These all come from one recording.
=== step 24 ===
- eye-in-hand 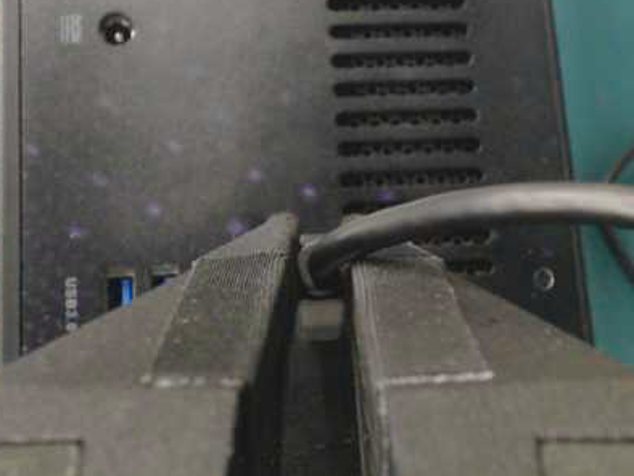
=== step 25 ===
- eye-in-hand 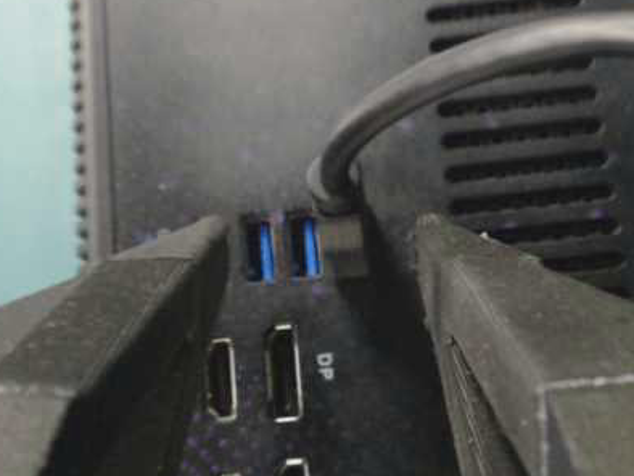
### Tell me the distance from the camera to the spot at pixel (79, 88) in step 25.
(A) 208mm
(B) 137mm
(A)

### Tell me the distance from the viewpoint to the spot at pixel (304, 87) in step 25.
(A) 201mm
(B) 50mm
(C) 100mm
(A)

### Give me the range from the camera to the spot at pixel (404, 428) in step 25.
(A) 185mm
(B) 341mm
(A)

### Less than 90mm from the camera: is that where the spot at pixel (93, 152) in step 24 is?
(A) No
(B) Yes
(A)

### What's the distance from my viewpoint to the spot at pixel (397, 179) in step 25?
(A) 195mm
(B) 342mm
(A)

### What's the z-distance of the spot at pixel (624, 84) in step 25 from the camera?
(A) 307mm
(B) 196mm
(B)

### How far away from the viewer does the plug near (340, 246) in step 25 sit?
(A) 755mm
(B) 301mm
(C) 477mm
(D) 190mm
(D)

